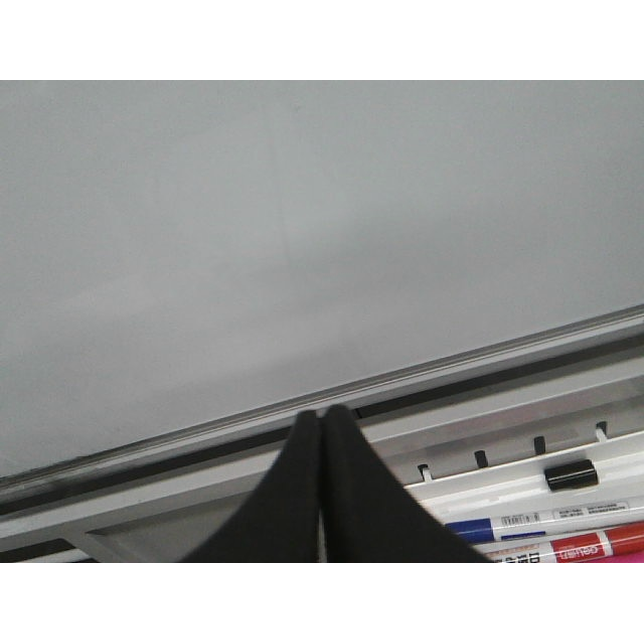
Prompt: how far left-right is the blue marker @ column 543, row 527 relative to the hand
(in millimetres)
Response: Right 139 mm

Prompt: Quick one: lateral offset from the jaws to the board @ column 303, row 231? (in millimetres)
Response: Left 9 mm

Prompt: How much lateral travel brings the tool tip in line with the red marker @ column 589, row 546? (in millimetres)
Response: Right 158 mm

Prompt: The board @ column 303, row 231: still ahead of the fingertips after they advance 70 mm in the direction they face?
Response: Yes

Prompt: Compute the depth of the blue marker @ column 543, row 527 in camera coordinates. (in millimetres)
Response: ~313 mm

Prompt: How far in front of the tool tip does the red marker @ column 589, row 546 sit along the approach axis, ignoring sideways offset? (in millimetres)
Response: ~127 mm

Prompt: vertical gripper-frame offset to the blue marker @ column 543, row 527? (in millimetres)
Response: Down 166 mm

